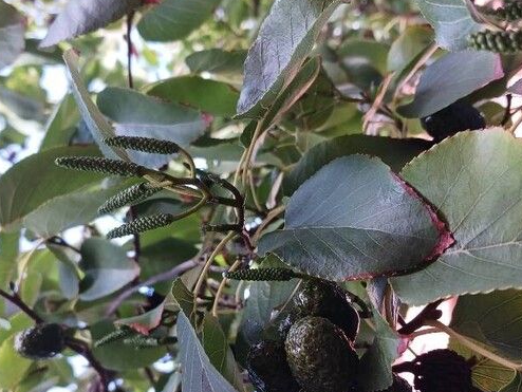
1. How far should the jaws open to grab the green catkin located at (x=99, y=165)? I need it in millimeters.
4 mm, roughly.
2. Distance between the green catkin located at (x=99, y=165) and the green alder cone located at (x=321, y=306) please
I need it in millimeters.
~72 mm
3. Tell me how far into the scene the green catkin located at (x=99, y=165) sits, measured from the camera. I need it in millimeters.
Estimated at 288 mm.
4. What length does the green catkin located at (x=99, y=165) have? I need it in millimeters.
It measures roughly 25 mm.
